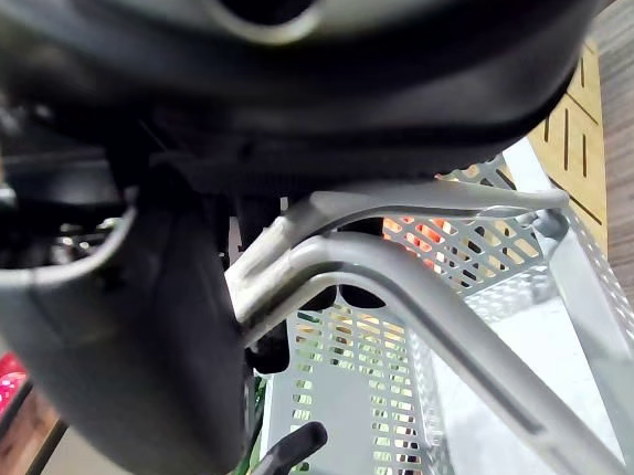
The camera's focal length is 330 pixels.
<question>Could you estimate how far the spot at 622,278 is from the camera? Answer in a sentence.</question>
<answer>It's about 73.4 cm away.</answer>
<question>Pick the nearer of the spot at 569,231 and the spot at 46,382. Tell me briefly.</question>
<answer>The spot at 46,382, it seems.</answer>
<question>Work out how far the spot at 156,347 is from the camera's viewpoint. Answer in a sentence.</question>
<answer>I'd say 4.7 cm.</answer>
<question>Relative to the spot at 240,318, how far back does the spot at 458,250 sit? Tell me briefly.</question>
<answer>Close to 22.2 cm.</answer>
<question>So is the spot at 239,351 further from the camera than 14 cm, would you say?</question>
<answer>No</answer>
